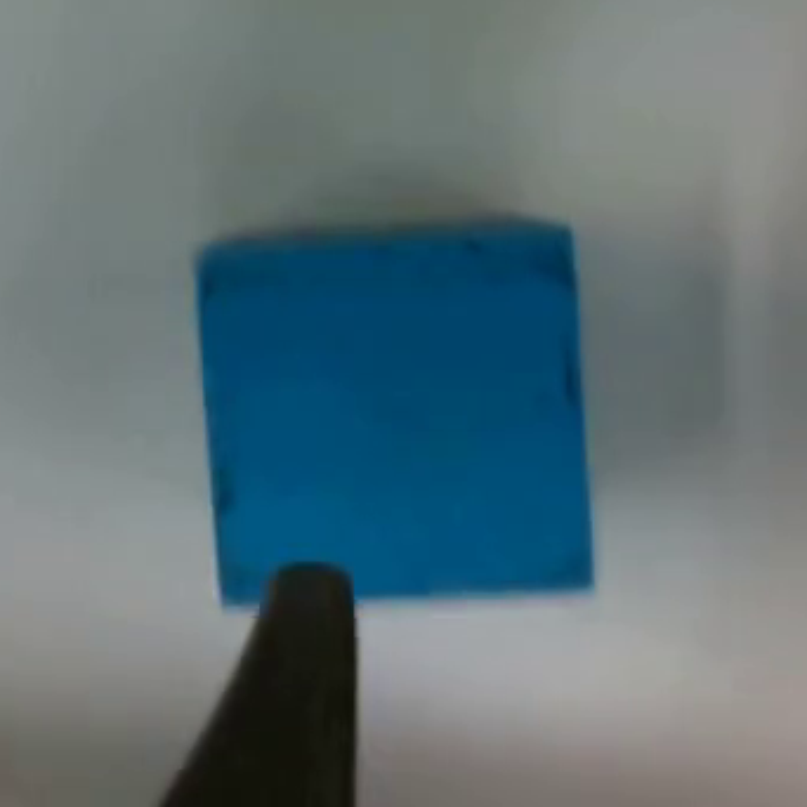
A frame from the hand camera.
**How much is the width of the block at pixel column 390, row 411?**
5.1 centimetres

